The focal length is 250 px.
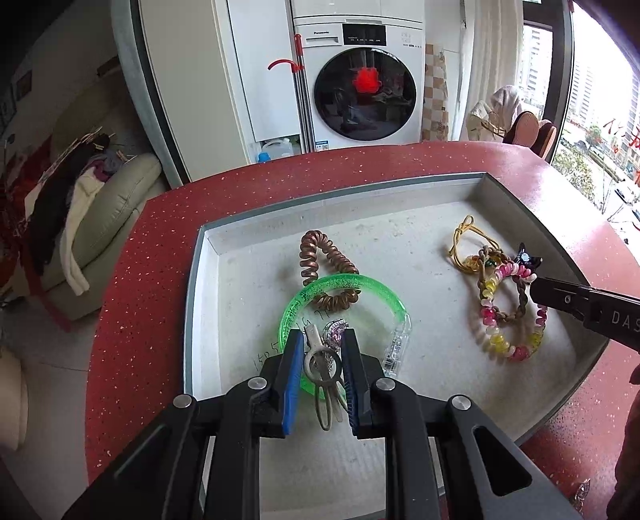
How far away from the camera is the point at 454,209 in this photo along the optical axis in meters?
0.221

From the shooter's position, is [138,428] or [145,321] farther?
[145,321]

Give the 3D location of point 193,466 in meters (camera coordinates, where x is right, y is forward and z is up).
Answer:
(-0.036, 0.046, -0.053)

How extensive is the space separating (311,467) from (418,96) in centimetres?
136.1

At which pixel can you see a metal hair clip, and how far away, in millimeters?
[322, 374], 115 millimeters

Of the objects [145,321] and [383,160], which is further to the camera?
[383,160]

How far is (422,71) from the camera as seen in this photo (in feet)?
2.684

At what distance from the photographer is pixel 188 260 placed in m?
0.214

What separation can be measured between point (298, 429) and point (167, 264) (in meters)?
0.201

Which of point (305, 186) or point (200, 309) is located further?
point (305, 186)

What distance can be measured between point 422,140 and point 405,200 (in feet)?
4.084

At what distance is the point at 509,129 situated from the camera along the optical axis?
2.067 feet

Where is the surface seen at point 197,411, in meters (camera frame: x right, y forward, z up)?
(-0.041, 0.064, -0.045)

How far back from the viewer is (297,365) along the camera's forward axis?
0.091 m

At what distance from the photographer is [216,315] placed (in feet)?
0.549

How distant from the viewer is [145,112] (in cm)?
57.9

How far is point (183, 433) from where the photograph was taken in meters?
0.051

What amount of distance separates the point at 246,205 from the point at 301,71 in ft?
2.526
